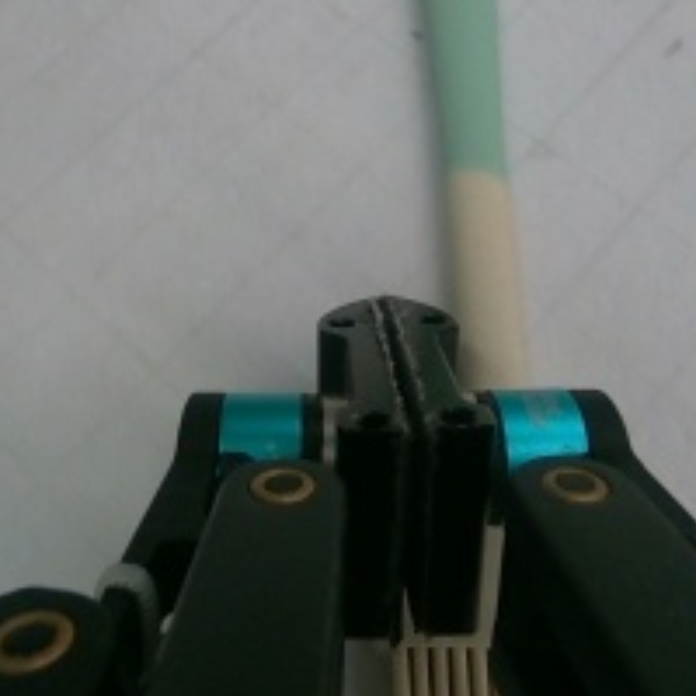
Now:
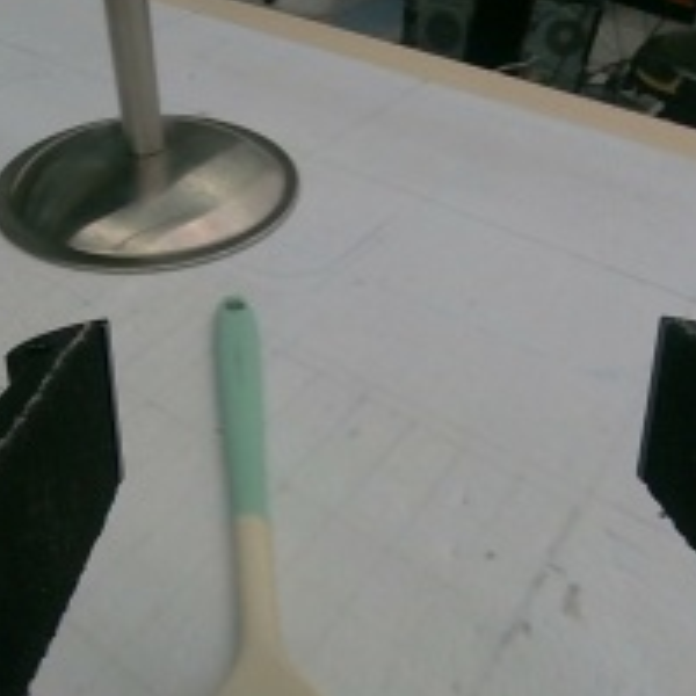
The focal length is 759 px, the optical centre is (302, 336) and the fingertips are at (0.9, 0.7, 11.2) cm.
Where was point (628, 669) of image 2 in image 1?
out of view
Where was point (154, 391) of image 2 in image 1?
out of view
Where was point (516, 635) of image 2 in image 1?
out of view
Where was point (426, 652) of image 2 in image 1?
out of view
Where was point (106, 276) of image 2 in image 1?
out of view
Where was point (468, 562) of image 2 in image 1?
out of view
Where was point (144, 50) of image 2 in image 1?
out of view
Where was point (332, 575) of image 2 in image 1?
[637, 320]
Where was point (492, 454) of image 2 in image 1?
out of view
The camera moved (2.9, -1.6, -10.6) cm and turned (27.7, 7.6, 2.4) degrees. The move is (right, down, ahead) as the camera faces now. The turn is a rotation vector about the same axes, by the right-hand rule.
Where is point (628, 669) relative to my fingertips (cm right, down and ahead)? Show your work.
Same point in image 1: out of view, so can't triangulate
Depth ~ 19.5 cm
Right of the camera = (x - centre x) * depth / focal length = (628 - 302) * 19.5 / 759 = 8.4 cm
Down from the camera = (y - centre y) * depth / focal length = (669 - 336) * 19.5 / 759 = 8.6 cm
From the fingertips = (right, down, depth) - fingertips = (8.4, 8.6, 19.5) - (0.9, 0.7, 11.2) = (7.5, 7.9, 8.3) cm
Between the fingers? no
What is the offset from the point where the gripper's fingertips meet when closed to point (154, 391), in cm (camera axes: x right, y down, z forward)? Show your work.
Same point in image 1: out of view, so can't triangulate
Depth ~ 26.6 cm
Right of the camera = (x - centre x) * depth / focal length = (154 - 302) * 26.6 / 759 = -5.2 cm
Down from the camera = (y - centre y) * depth / focal length = (391 - 336) * 26.6 / 759 = 1.9 cm
From the fingertips = (right, down, depth) - fingertips = (-5.2, 1.9, 26.6) - (0.9, 0.7, 11.2) = (-6.1, 1.2, 15.4) cm
Between the fingers? no
